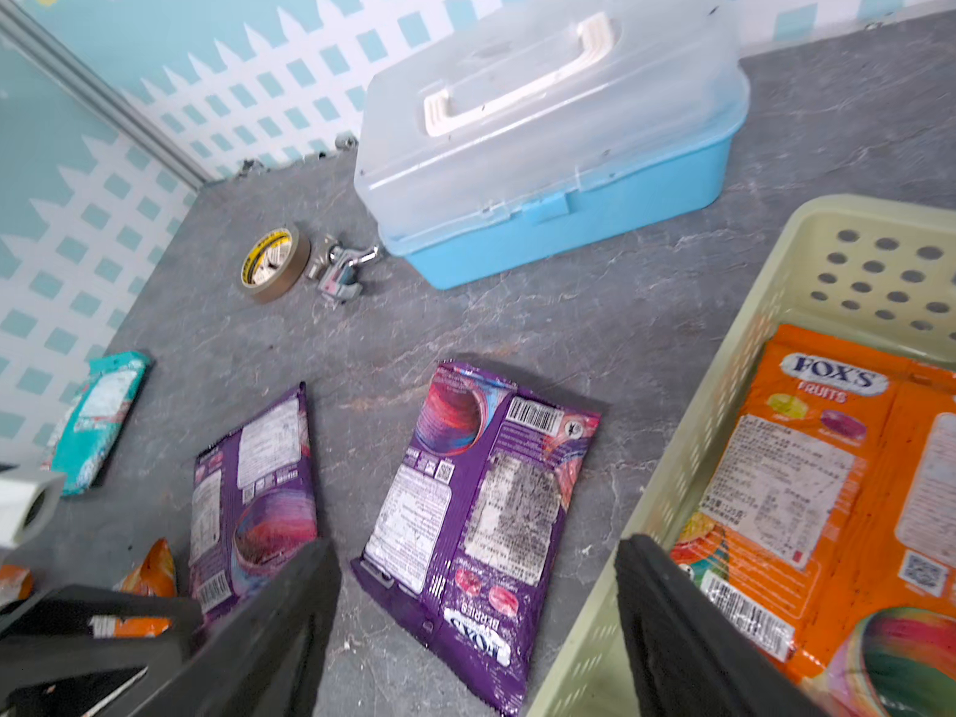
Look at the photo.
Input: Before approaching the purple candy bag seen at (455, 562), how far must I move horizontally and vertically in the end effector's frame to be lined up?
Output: 15 millimetres left / 144 millimetres down
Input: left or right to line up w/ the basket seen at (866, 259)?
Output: Right
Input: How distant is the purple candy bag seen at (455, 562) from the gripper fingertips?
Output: 181 millimetres
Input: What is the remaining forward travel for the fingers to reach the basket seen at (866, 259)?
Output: 135 millimetres
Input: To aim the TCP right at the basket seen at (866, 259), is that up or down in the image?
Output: Up
